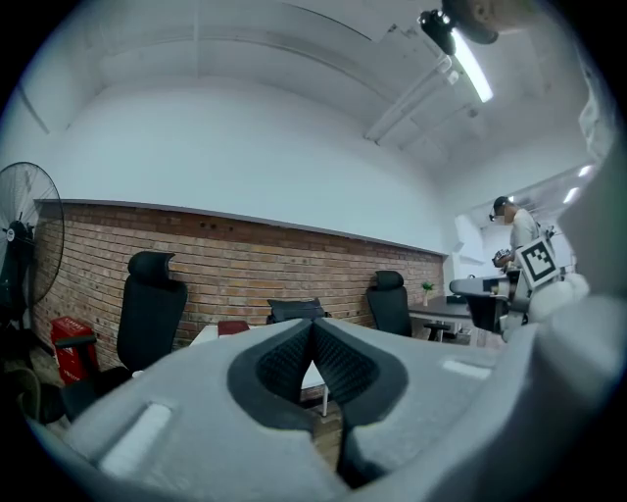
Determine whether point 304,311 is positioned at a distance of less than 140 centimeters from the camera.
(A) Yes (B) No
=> (A)
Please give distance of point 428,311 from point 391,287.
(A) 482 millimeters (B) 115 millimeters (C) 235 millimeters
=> (A)
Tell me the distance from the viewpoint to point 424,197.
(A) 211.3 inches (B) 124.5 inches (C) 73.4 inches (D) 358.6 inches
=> (C)
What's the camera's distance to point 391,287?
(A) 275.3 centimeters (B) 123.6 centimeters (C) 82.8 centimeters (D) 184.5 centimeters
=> (B)
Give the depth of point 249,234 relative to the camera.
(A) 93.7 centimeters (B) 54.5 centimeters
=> (A)
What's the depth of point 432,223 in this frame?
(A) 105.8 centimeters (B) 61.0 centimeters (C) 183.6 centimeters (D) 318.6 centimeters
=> (C)
